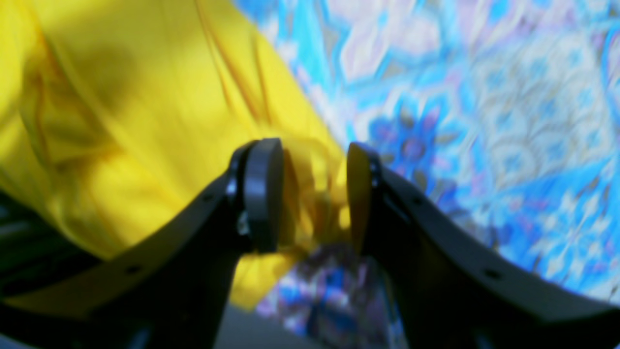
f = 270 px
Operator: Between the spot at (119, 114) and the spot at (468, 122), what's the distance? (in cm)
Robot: Approximately 22.4 centimeters.
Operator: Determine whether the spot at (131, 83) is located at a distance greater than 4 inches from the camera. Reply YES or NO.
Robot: YES.
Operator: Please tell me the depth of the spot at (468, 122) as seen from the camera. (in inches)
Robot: Approximately 7.1 inches.
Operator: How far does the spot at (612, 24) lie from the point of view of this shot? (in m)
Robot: Approximately 0.172 meters.
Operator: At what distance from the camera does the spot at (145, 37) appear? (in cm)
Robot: Approximately 15.9 centimeters.
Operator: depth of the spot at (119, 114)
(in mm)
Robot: Approximately 161 millimeters.
